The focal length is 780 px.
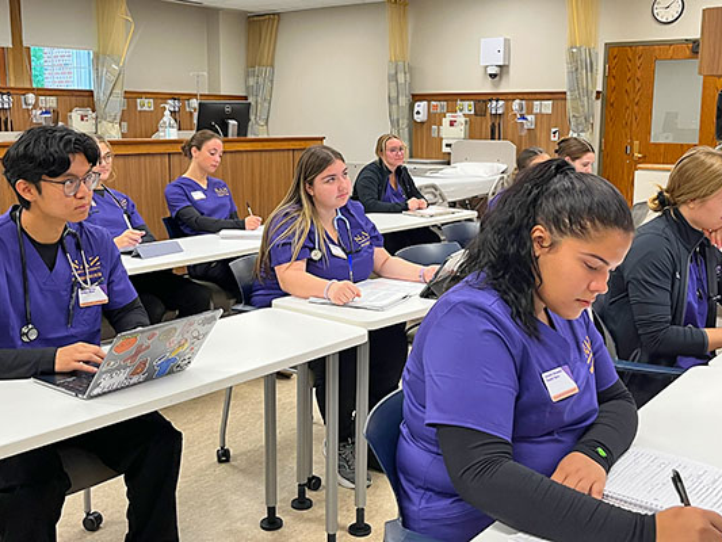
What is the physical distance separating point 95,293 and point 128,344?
21.8 inches

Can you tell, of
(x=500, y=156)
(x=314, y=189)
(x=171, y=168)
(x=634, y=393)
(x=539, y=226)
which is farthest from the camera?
(x=500, y=156)

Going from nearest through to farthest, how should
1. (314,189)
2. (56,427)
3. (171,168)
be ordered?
1. (56,427)
2. (314,189)
3. (171,168)

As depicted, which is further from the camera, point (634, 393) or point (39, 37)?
point (39, 37)

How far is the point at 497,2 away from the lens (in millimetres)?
9296

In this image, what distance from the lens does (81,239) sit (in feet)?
7.23

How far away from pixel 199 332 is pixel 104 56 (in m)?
8.59

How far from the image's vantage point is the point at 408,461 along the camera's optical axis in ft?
4.75

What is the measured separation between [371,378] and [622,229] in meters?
1.87

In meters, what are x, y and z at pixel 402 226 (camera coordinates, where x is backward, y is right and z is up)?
(-4.86, 0.26, 0.27)

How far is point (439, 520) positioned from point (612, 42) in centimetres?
821

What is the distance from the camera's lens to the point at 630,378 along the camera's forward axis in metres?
2.39

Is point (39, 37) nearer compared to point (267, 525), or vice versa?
point (267, 525)

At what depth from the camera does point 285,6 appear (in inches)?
415

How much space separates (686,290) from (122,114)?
9003 mm

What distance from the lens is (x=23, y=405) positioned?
1.70 metres

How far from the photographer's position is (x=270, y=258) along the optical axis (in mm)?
2907

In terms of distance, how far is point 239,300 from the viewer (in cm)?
409

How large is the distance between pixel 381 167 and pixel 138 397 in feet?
13.6

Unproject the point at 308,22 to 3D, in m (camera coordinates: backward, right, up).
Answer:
(-10.95, -0.74, 3.48)

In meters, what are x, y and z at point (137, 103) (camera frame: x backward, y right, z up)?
(-10.36, -2.96, 2.21)

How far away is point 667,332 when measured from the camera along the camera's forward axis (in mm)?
2366

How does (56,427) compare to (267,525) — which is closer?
(56,427)
